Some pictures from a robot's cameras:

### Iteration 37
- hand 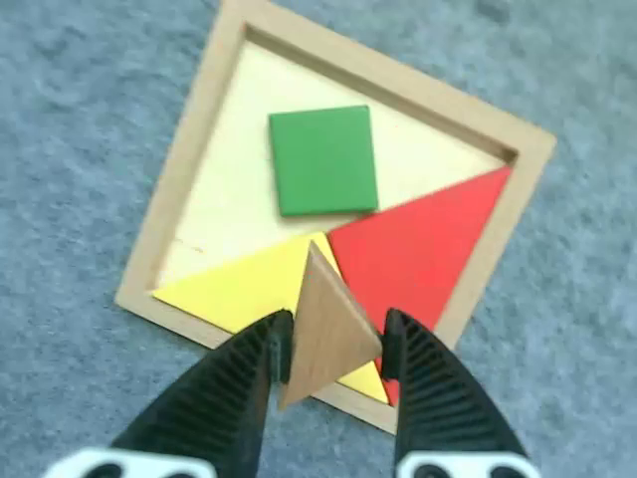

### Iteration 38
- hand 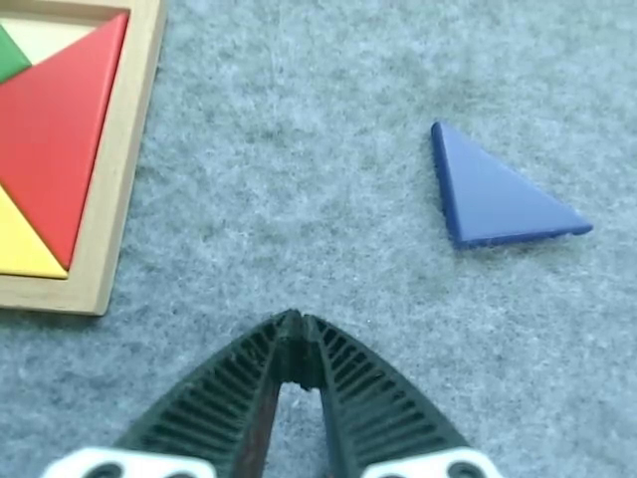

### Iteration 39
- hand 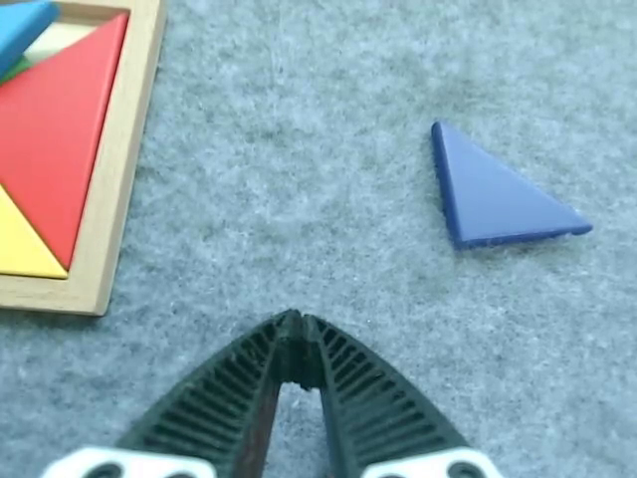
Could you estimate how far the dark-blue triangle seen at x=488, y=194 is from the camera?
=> Around 155 millimeters.
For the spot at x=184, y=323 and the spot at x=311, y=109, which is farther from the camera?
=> The spot at x=311, y=109.
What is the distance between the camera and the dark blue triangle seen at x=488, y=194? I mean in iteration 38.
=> Around 155 millimeters.
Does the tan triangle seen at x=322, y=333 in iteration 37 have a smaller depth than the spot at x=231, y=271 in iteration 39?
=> Yes.
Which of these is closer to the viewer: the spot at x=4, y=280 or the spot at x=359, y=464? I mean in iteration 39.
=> The spot at x=359, y=464.
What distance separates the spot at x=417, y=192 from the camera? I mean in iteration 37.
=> Around 162 millimeters.
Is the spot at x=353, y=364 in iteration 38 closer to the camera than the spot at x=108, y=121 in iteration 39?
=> Yes.
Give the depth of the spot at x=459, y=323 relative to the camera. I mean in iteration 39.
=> Around 151 millimeters.
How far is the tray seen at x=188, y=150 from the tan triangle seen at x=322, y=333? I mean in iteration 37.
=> Around 86 millimeters.
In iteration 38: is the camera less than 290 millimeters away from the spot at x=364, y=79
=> Yes.
